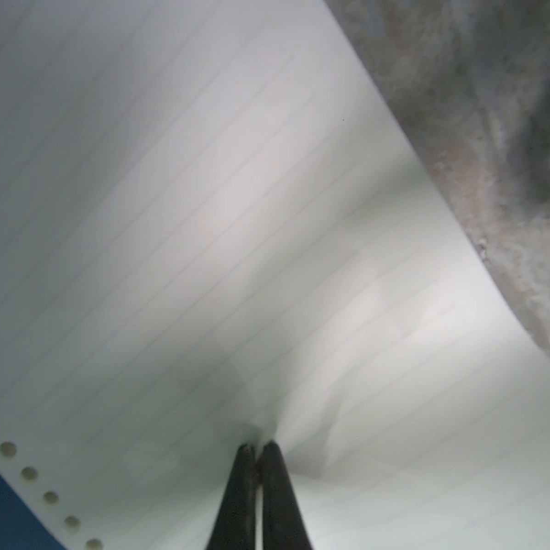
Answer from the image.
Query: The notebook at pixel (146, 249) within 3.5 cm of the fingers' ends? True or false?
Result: False.
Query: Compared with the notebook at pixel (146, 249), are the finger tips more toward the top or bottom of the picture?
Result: Bottom.
